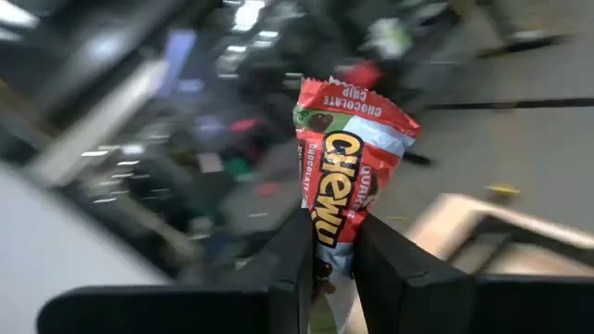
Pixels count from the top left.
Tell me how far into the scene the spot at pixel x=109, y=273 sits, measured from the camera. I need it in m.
2.96 m.
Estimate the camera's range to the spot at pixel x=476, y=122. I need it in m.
2.32 m.
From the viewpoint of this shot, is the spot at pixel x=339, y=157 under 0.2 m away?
Yep.
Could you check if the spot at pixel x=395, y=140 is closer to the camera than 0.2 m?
Yep.
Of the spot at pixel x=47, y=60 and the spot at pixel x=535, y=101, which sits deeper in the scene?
The spot at pixel x=47, y=60.
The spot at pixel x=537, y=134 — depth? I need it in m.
1.80 m.
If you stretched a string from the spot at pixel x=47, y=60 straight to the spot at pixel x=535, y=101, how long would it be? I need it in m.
4.04 m.
